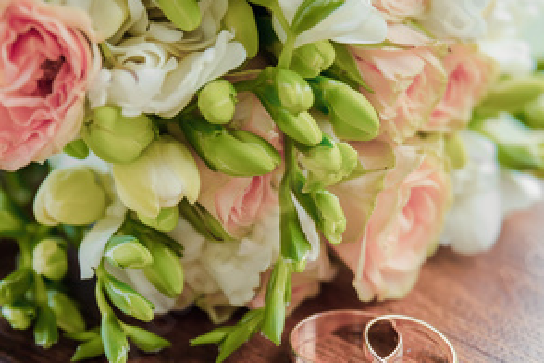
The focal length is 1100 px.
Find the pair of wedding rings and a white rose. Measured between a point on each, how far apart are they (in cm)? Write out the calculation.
Pair of wedding rings: at (370, 354), depth ≈ 25.2 cm
White rose: at (161, 54), depth ≈ 22.4 cm
Difference in the image plane ≈ 7.9 cm
Depth difference = 25.2 - 22.4 = 2.8 cm
Total distance = √(difference in the image plane² + depth difference²) = √(7.9² + 2.8²) = 8.4 cm
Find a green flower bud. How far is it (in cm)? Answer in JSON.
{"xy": [230, 149], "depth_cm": 22.9}
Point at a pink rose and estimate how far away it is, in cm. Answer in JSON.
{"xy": [28, 76], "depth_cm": 21.6}
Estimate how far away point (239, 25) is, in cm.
23.2
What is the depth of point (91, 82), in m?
0.217
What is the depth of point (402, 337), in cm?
27.1
